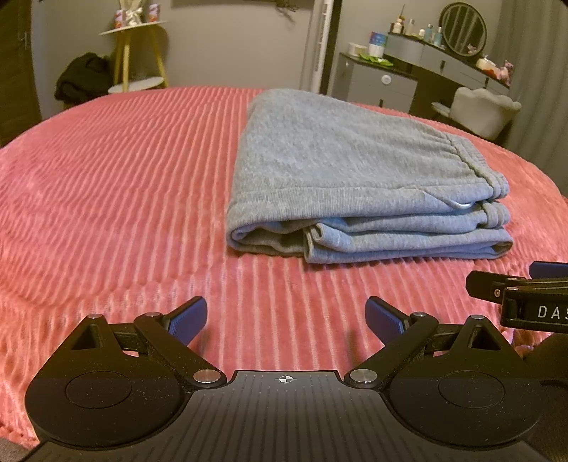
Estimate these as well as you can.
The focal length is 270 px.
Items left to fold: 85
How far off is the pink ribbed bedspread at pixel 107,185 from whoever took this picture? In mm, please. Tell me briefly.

260 mm from the camera.

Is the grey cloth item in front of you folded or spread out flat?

It is folded.

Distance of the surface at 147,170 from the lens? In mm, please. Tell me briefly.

288 mm, roughly.

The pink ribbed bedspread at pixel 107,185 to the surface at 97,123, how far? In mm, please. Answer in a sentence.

That's roughly 249 mm.

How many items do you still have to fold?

85 items.

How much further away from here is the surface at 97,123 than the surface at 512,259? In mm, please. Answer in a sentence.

The gap is 122 mm.

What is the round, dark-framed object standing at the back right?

A mirror.

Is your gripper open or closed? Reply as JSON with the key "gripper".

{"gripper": "open"}

